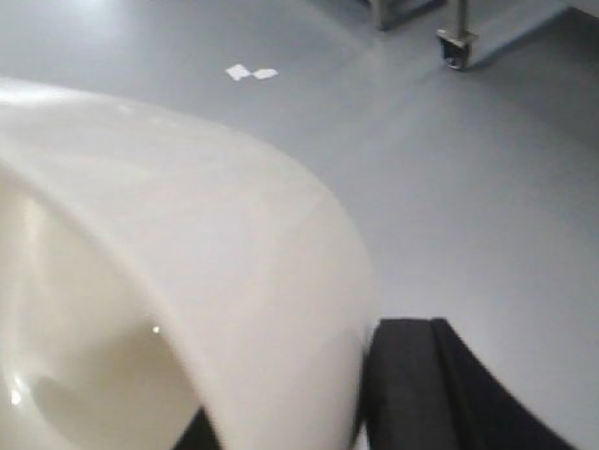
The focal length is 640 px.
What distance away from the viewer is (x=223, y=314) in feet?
0.32

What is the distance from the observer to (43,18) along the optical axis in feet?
7.03

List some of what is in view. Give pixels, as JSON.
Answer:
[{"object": "white bin", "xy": [123, 289]}]

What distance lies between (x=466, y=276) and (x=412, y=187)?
0.861ft

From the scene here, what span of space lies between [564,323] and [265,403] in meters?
1.17

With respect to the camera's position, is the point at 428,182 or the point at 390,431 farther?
the point at 428,182

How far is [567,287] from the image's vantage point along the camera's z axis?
1.19 metres

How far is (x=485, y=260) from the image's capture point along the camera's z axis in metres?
1.26

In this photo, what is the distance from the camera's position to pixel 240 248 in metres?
0.11

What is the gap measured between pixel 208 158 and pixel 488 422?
0.07 meters

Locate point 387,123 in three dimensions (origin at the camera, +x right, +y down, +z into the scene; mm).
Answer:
(215, -250, 1561)

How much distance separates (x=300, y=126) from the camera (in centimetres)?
160.9

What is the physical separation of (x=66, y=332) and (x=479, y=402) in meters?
0.13

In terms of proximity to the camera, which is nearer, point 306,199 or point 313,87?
point 306,199

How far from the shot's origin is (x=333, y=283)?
12.5 centimetres

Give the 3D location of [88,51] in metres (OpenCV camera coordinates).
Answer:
(-0.636, -0.529, 1.982)

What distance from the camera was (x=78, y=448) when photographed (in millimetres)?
183
